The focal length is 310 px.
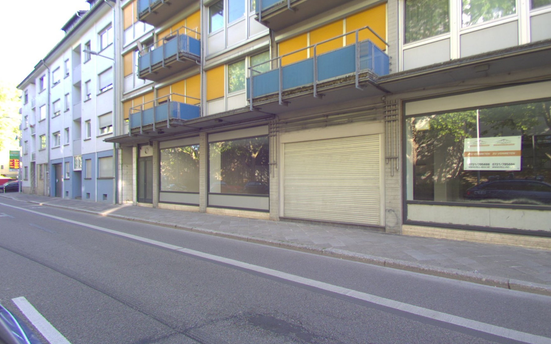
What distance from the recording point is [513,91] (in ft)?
21.7

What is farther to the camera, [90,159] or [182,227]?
[90,159]

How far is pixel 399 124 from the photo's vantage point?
795 centimetres

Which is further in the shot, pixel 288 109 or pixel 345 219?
pixel 288 109

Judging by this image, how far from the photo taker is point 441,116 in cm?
783

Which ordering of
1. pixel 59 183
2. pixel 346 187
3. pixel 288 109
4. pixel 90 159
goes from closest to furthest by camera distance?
pixel 346 187, pixel 288 109, pixel 90 159, pixel 59 183

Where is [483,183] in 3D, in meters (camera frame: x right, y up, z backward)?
(12.21, -0.64, -18.60)

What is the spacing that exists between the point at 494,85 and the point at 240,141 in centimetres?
828

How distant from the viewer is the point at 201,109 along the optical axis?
13007 mm

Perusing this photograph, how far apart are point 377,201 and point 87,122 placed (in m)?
21.9

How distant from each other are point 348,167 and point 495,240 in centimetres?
373

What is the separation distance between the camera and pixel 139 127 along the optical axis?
45.9ft

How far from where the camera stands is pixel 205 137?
1306 cm

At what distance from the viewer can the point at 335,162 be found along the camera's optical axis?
921 cm

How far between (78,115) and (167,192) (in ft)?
43.3

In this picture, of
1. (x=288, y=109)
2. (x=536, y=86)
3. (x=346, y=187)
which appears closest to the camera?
(x=536, y=86)

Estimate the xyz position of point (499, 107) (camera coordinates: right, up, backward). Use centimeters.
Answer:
(490, 138, -695)

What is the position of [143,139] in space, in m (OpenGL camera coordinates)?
(-7.04, 1.69, -16.13)

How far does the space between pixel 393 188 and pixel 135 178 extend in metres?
14.1

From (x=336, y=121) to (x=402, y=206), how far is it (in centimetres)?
292

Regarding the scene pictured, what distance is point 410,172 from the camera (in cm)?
813

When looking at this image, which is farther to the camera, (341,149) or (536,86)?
(341,149)

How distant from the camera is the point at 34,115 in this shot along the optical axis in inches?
1314
